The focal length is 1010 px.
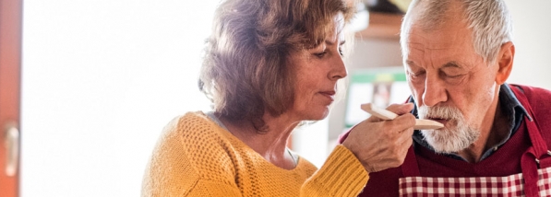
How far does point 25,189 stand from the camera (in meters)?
3.03

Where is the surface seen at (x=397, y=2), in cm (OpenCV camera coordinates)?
(35, -28, 289)

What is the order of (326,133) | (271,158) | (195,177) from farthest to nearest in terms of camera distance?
(326,133)
(271,158)
(195,177)

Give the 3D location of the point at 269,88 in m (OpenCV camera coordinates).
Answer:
(-0.01, -0.01, 1.40)

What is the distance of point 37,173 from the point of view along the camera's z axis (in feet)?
10.0

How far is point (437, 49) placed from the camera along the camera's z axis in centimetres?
153

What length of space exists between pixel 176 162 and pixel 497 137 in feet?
2.08

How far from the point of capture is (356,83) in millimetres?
2895

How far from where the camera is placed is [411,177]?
1586mm

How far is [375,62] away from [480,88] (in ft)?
4.81

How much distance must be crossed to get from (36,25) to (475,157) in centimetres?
180

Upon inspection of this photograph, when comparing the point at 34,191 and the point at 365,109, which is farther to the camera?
the point at 34,191

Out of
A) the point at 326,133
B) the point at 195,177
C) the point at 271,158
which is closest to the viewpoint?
the point at 195,177

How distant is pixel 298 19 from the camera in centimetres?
140

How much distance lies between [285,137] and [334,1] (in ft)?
0.71

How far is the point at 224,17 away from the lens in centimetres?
143

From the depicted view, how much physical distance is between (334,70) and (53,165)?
1.81m

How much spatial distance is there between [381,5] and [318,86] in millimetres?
1523

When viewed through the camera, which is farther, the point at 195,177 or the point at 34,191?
the point at 34,191

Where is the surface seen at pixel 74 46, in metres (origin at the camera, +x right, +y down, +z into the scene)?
(-0.60, -0.16, 3.10)

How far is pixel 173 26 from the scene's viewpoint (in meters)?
3.15

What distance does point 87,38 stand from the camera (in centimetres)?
312

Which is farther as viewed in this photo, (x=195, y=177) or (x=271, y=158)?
(x=271, y=158)
